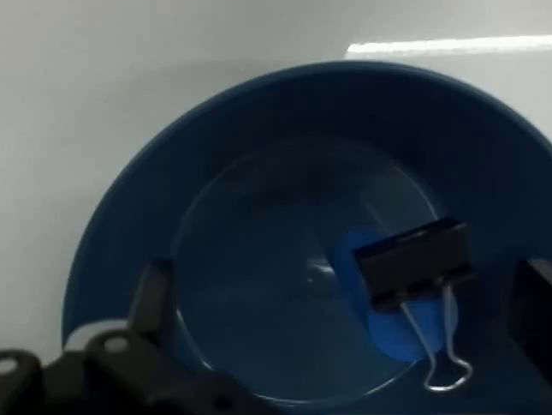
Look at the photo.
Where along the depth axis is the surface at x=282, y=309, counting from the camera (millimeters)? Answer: about 265 mm
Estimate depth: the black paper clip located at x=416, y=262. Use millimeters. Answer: about 196 mm
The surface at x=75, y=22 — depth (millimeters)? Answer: about 230 mm
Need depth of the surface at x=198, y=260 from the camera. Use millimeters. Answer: about 254 mm
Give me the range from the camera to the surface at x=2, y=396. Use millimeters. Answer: about 97 mm
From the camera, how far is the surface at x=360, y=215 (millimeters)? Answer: about 258 mm
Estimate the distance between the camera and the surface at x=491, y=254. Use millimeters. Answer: about 246 mm
